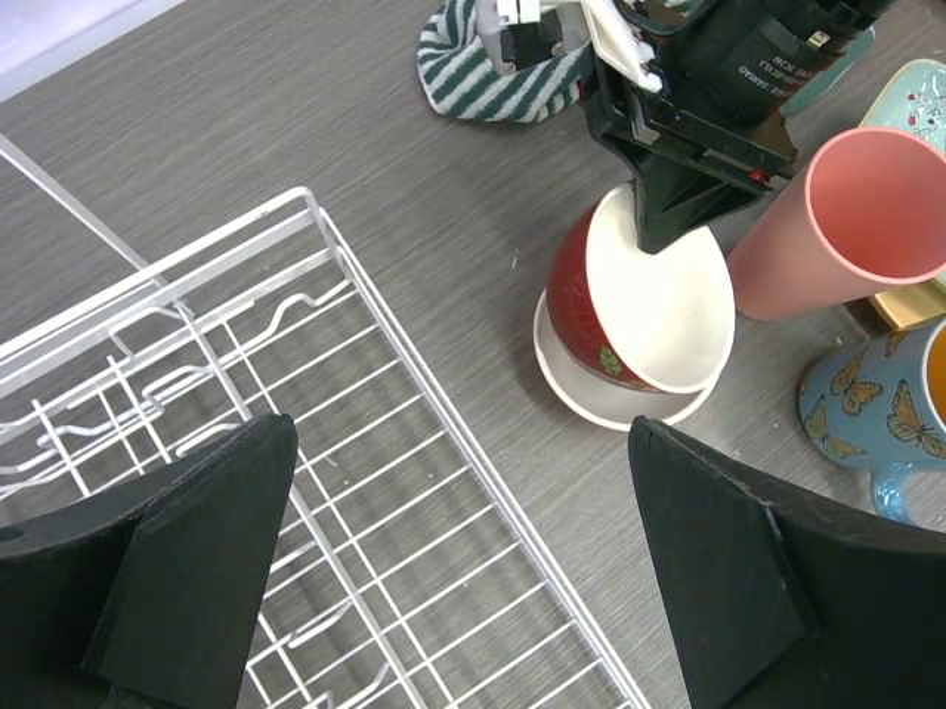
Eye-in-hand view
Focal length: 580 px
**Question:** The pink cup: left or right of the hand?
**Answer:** right

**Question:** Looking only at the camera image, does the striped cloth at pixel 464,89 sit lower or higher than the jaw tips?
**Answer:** Higher

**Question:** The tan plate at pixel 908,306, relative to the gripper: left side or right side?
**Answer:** right

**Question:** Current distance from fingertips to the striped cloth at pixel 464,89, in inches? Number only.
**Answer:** 13.3

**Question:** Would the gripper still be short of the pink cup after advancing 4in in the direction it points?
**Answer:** Yes

